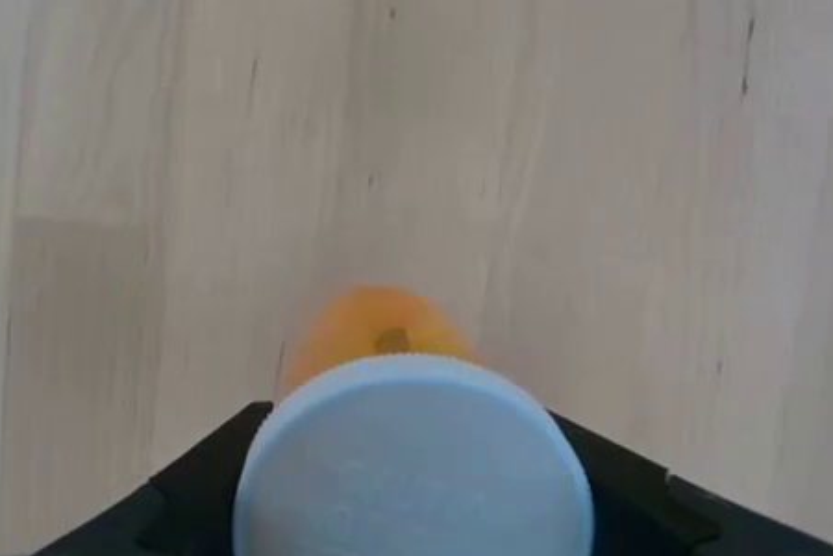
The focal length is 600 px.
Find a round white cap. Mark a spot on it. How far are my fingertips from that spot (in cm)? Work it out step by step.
Where the fingertips would meet: pixel (394, 426), depth ≈ 10.9 cm
Round white cap: pixel (415, 518), depth ≈ 6.9 cm
Forward = object depth - fingertip depth = 6.9 - 10.9 = -4.0 cm
Right of the fingertips ≈ -0.1 cm
Down from the fingertips ≈ 0.4 cm
Straight-line distance = √(forward² + right² + down²) = √((-4.0)² + (-0.1)² + 0.4²) = 4.0 cm
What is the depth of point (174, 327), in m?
0.18
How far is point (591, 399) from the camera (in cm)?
17.5
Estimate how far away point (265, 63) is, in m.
0.17
